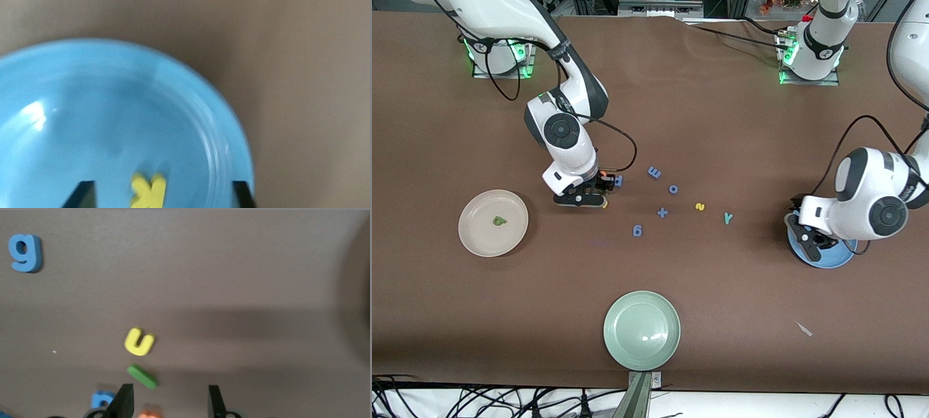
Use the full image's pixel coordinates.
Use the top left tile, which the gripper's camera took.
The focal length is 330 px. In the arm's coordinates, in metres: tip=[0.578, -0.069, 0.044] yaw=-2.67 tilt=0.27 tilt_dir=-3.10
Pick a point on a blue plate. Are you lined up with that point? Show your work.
Blue plate: pixel (13, 110)
Going straight down, the gripper lands at: (150, 156)
Error right in the picture ~ -0.074 m
Error up in the picture ~ 0.039 m
Picture right, in the arm's axes = (cos(yaw), sin(yaw)) = (cos(-2.67), sin(-2.67)) = (-0.891, -0.454)
Picture up, in the arm's axes = (-sin(yaw), cos(yaw)) = (0.454, -0.891)
Move = error right * picture right + error up * picture up = -0.074 * (-0.891, -0.454) + 0.039 * (0.454, -0.891) = (0.084, -0.001) m
New position = tip + move = (0.578, -0.069) + (0.084, -0.001) = (0.662, -0.070) m
Distance to move = sqrt(0.084**2 + (-0.001)**2) = 0.084 m
Lined up (within 0.02 m)? 0.084 >= 0.02, so no
